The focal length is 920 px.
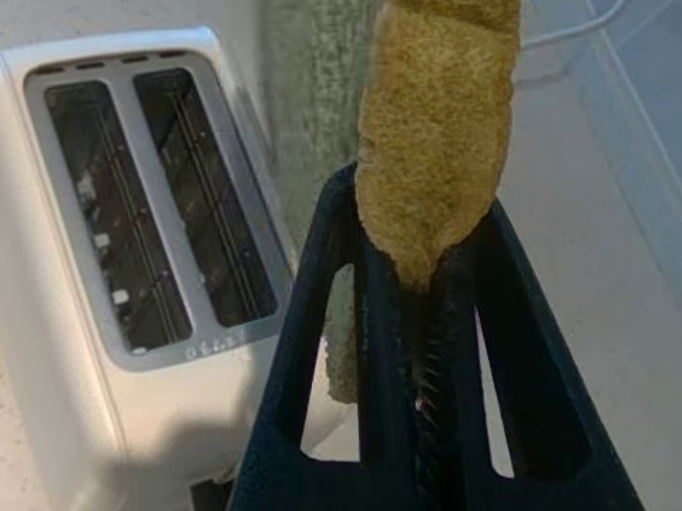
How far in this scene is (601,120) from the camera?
0.78 metres

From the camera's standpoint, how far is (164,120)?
1.419ft

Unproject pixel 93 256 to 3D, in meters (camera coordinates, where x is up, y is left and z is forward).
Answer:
(-0.001, 0.106, 0.393)

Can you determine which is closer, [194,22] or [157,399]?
[157,399]

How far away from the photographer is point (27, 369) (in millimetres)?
439

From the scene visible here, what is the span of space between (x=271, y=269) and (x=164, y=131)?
83mm

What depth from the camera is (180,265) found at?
1.341ft

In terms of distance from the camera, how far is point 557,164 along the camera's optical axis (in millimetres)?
754

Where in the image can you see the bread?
[447,7]

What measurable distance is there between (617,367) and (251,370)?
1.281 ft

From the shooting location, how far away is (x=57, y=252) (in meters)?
0.39

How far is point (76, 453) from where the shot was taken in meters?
0.39

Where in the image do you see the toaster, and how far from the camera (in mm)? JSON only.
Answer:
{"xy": [126, 278], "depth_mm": 395}

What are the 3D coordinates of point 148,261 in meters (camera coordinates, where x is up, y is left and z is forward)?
(-0.002, 0.084, 0.403)

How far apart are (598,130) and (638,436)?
0.26 metres

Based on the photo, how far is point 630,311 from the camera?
0.73 m

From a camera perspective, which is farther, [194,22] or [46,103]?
[194,22]
